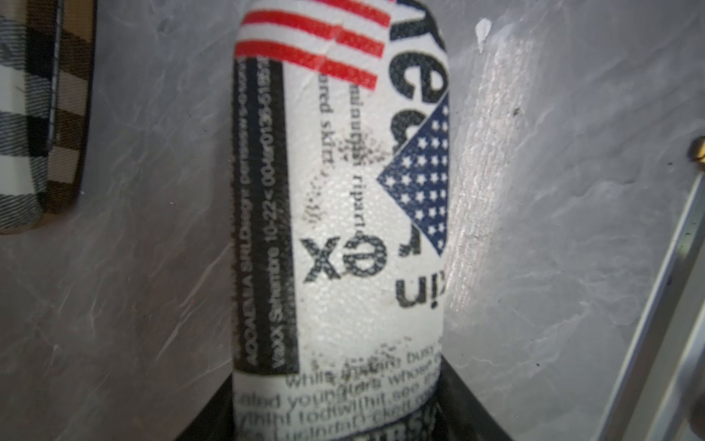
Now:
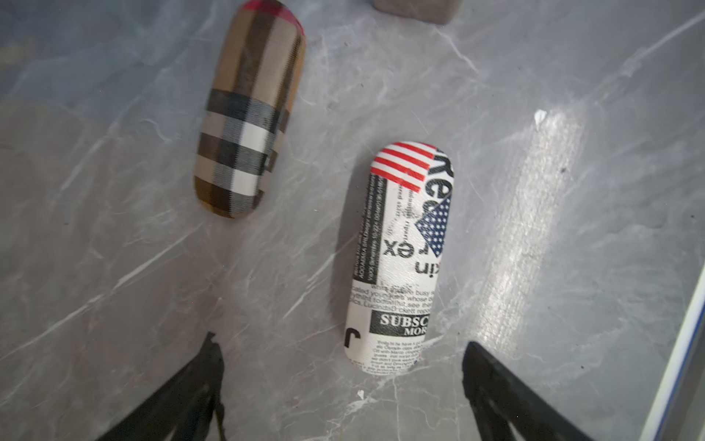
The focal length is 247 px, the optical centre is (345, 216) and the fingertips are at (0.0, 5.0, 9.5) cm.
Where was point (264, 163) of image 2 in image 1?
[43, 135]
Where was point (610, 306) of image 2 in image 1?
[571, 289]
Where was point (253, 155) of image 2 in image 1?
[4, 122]
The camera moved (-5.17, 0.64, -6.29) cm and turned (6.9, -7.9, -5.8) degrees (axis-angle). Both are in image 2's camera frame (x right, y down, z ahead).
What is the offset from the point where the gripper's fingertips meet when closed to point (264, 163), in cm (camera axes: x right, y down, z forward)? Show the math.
Same point in image 1: (43, 135)
Lens distortion: small
Without the rotation = (43, 135) rotated by (-6.9, 7.9, 5.8) degrees = (130, 152)
Shift in x = 130 − 264 = -134 px
Pixels from centre = 130 − 345 = -215 px
Depth = (focal length × move right − pixels from centre × move ahead) ÷ shift = (247 × (-5.17) − (-215) × (-6.29)) ÷ (-134) = (-1276.99 − 1352.35) ÷ (-134) = -2629.34 ÷ (-134) = 19.6 cm
Right of the camera ≈ -6.5 cm
Down from the camera ≈ -3.9 cm
From the fingertips = (right, down, depth) − fingertips = (-6.5, -3.9, 19.6) − (0.0, 5.0, 9.5) = (-6.5, -8.9, 10.1) cm
Would closing now pinch that exact spot? no
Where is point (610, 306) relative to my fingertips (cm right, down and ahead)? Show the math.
Same point in image 1: (571, 289)
Lens distortion: small
Without the rotation = (571, 289) rotated by (-6.9, 7.9, 5.8) degrees = (647, 368)
Shift in y = 368 − 306 = 62 px
Pixels from centre = 368 − 216 = 152 px
Depth = (focal length × move down − pixels from centre × move ahead) ÷ shift = (247 × 0.64 − 152 × (-6.29)) ÷ 62 = (158.08 − (-956.08)) ÷ 62 = 1114.16 ÷ 62 = 18.0 cm
Right of the camera ≈ 19.4 cm
Down from the camera ≈ 6.1 cm
From the fingertips = (right, down, depth) − fingertips = (19.4, 6.1, 18.0) − (0.0, 5.0, 9.5) = (19.4, 1.1, 8.5) cm
Would closing now pinch that exact spot? no
